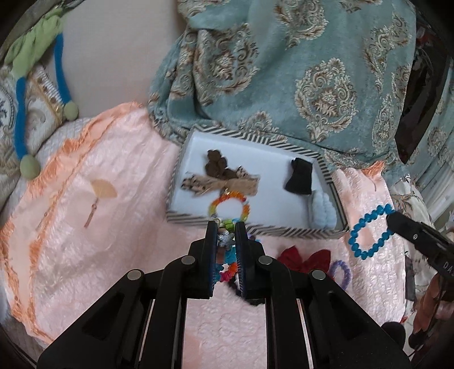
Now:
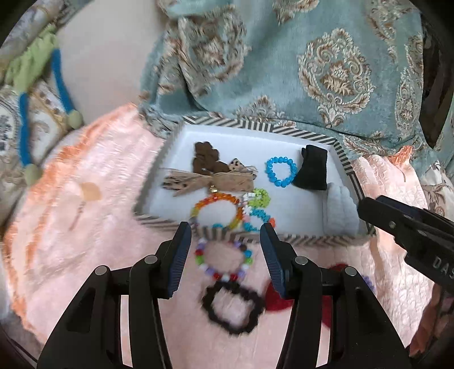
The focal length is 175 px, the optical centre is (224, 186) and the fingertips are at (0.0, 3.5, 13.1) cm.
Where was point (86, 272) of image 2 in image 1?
[111, 270]
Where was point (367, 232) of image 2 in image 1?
[342, 229]
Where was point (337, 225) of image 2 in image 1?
[321, 222]
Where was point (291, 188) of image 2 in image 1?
[283, 192]
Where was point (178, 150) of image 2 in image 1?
[190, 154]
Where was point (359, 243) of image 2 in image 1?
[336, 236]
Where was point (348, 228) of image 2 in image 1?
[329, 224]
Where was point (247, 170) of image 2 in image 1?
[254, 177]
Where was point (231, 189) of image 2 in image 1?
[240, 192]
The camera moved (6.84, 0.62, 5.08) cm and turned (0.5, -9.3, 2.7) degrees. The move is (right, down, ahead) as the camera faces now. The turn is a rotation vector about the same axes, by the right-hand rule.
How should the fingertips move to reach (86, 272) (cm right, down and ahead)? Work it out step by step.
Match in image 1: (111, 270)
Lens distortion: too large to triangulate
Estimated depth ≈ 14.5 cm
Right of the camera ≈ -17.0 cm
Down from the camera ≈ 10.6 cm
Offset = (right, down, depth) − fingertips = (-17.0, 10.6, 14.5) − (0.0, 3.5, 13.1) = (-17.0, 7.1, 1.4) cm
Would closing now pinch that exact spot? no
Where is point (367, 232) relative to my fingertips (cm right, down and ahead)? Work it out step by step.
Match in image 1: (342, 229)
Lens distortion: too large to triangulate
Estimated depth ≈ 19.0 cm
Right of the camera ≈ 21.2 cm
Down from the camera ≈ 7.0 cm
Offset = (right, down, depth) − fingertips = (21.2, 7.0, 19.0) − (0.0, 3.5, 13.1) = (21.2, 3.5, 5.9) cm
Would closing now pinch that exact spot? no
